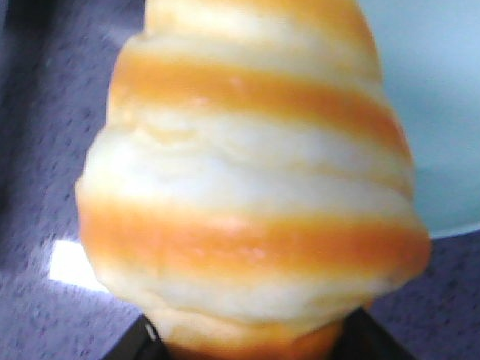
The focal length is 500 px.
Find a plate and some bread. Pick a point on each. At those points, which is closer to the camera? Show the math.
Plate: at (476, 46), depth ≈ 22.9 cm
Bread: at (246, 184), depth ≈ 8.0 cm
Comparison: 8.0 < 22.9
Closer: bread
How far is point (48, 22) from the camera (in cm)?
26.2
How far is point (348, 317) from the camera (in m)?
0.10
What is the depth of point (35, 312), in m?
0.26
